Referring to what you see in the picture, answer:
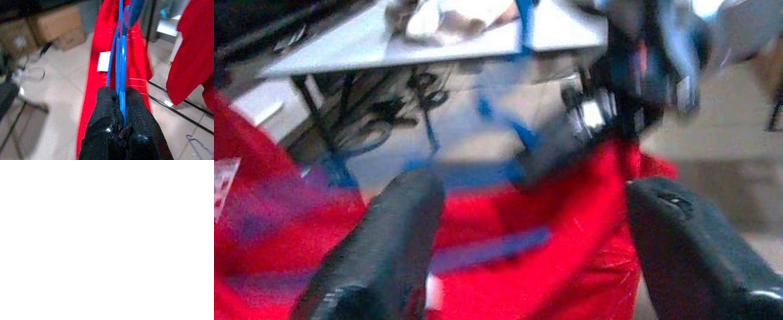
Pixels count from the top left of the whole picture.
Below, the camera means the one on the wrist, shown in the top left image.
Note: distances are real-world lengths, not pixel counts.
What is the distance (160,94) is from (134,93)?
1112 millimetres

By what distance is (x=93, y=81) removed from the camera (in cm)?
15.3

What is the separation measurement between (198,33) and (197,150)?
681 millimetres

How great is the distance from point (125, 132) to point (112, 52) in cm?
9.7

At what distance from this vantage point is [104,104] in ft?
0.233

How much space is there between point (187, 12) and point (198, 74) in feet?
1.138

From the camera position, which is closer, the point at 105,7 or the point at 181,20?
the point at 105,7

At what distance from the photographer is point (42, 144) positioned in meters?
0.865

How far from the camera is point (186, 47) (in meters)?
0.770

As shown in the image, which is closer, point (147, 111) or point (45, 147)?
point (147, 111)

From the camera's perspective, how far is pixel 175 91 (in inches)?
35.27

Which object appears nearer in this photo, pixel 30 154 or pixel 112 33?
pixel 112 33

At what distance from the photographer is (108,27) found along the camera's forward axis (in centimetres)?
17.3

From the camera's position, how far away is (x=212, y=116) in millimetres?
946

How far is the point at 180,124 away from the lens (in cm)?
92.1

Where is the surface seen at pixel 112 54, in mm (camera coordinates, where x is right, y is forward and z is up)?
(6, 143, 26)

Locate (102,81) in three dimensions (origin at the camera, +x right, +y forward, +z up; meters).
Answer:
(-0.005, 0.150, -0.003)
